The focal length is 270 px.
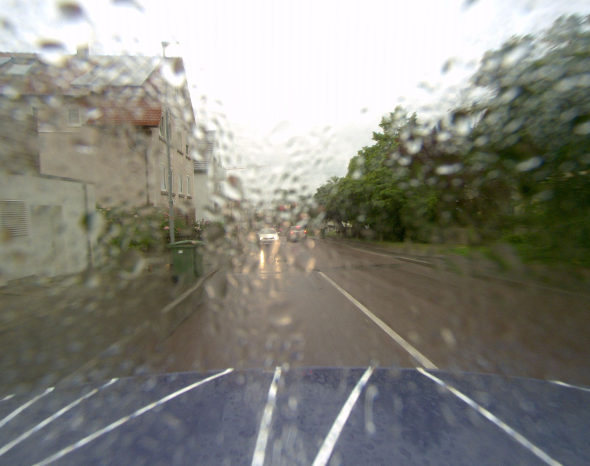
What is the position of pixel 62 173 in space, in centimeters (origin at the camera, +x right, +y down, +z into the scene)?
(-1154, -291, 1284)

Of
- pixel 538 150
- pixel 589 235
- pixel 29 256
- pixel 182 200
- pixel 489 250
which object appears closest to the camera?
pixel 29 256

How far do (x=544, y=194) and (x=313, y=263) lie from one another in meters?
7.93

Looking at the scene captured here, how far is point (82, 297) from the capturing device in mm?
6168

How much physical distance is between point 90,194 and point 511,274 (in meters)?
13.3

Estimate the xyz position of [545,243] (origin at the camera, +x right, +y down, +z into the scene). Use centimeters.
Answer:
(719, 31, 837)

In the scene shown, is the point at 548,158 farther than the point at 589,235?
No

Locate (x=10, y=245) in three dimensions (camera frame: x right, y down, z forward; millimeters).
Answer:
(-6979, 310, 6311)

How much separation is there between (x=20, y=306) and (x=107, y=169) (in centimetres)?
978

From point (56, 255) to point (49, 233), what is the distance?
0.69 m

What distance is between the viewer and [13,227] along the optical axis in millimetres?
6353

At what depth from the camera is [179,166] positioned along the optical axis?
17.7m

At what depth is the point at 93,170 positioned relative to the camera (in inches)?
511

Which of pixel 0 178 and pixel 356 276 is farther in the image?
pixel 356 276

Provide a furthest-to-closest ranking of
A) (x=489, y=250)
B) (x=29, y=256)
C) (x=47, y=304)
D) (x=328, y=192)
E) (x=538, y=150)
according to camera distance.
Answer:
(x=328, y=192) → (x=489, y=250) → (x=538, y=150) → (x=29, y=256) → (x=47, y=304)

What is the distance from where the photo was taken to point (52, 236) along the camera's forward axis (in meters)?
7.81

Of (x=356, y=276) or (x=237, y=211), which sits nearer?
(x=356, y=276)

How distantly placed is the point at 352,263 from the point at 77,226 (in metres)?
10.2

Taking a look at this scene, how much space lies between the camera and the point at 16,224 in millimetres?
6401

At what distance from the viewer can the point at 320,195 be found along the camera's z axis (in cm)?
3000

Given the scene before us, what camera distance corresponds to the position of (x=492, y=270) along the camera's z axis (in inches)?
334

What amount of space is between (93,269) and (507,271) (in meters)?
13.1

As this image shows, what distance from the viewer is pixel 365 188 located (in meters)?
18.6
